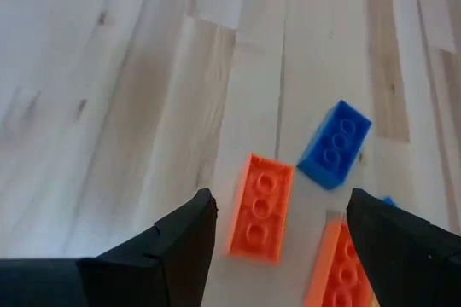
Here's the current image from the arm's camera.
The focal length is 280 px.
Operator: In a coordinate system for this image where y increases upward, would the orange rectangular plastic block at (x=259, y=205) get a higher y value than the blue rectangular plastic block at (x=335, y=142)?
Robot: No.
Operator: Using pixel coordinates with the origin at the top-left corner, does the orange rectangular plastic block at (x=259, y=205) have a smaller x value than the blue rectangular plastic block at (x=335, y=142)?
Robot: Yes.
Operator: Which word wrongly describes where the blue rectangular plastic block at (x=335, y=142) is relative to the orange rectangular plastic block at (x=259, y=205), right or left?
Robot: Left.
